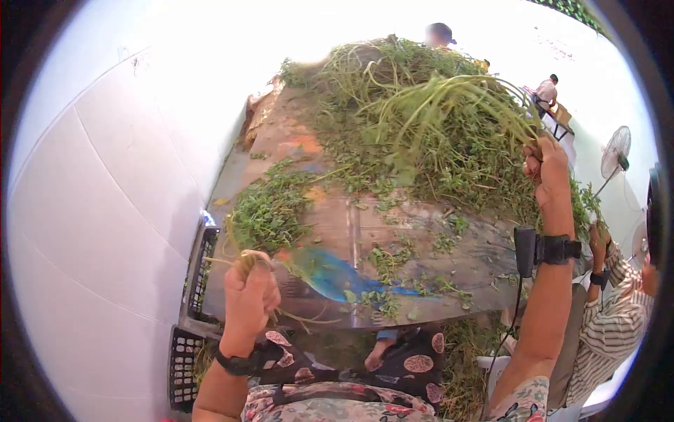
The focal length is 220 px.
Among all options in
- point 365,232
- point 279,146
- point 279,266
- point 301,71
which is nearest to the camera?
point 279,266

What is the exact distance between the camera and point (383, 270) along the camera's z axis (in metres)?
0.32

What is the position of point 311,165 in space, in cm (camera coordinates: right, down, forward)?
(-5.2, -10.8, 44.3)

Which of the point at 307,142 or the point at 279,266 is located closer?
the point at 279,266

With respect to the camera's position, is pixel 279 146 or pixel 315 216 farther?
pixel 279 146

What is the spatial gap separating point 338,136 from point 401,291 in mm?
374

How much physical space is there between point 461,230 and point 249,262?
1.243 ft

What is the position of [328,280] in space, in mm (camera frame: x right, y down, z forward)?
(-11, 91, 309)

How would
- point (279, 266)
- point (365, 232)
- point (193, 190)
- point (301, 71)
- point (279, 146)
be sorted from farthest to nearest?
point (193, 190) > point (301, 71) > point (279, 146) > point (365, 232) > point (279, 266)

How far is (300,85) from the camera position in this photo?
659 millimetres

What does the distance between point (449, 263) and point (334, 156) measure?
1.049 ft

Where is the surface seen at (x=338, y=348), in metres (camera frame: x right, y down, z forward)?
(0.013, 0.595, 0.858)

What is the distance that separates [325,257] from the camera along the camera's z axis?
1.081 ft

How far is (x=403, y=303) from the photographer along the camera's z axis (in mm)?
292

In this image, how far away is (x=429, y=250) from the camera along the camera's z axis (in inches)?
13.67

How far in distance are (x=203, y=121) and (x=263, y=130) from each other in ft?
3.46

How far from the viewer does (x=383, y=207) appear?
0.39 m

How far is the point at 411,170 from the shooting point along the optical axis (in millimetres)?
437

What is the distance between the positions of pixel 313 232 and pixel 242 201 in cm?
14.8

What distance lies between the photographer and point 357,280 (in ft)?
1.02

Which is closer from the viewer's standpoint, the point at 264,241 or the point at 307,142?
the point at 264,241

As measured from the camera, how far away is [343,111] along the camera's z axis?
540 millimetres

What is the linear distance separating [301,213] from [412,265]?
0.20 m
